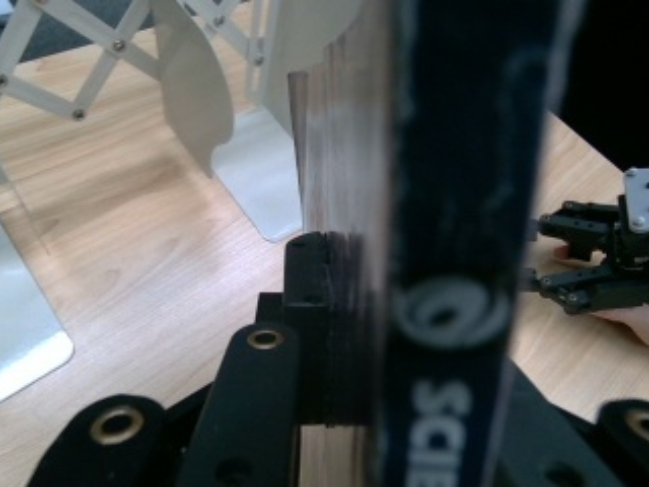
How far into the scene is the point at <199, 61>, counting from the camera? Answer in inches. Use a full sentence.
From the viewpoint of this photo, the point at <199, 61> is 10in away.
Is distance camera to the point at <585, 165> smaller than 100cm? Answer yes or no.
yes
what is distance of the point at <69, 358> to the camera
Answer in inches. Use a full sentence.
From the lens, the point at <69, 358> is about 11in away.
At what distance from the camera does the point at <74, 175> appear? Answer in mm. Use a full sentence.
The point at <74, 175> has a depth from the camera of 345mm.
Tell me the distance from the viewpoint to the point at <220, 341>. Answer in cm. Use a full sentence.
The distance between the lens and the point at <220, 341> is 31cm.
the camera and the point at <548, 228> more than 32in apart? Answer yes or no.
no
